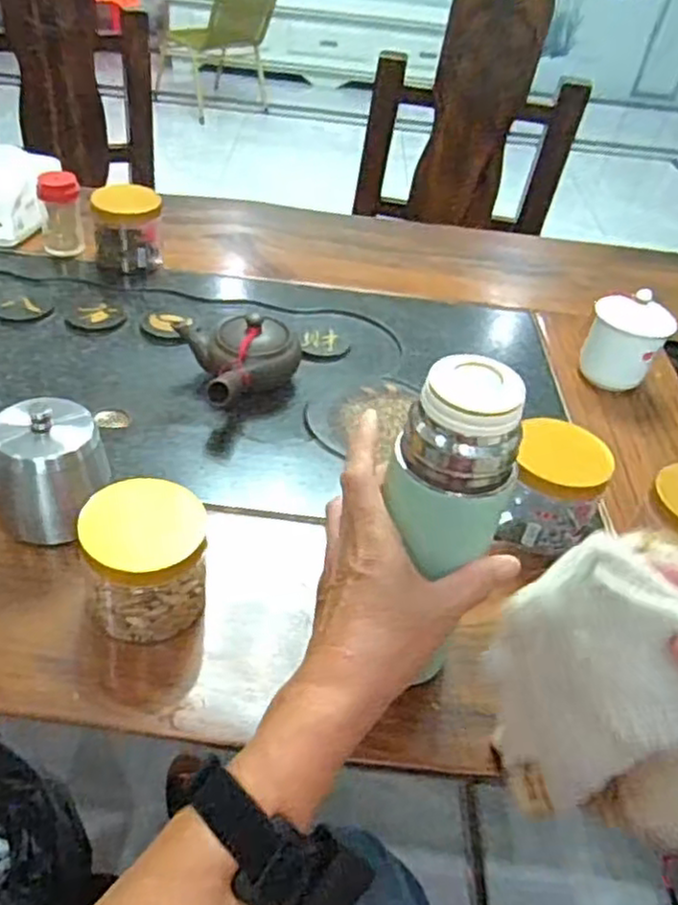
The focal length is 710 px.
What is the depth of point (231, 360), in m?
0.687
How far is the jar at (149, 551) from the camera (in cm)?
49.1
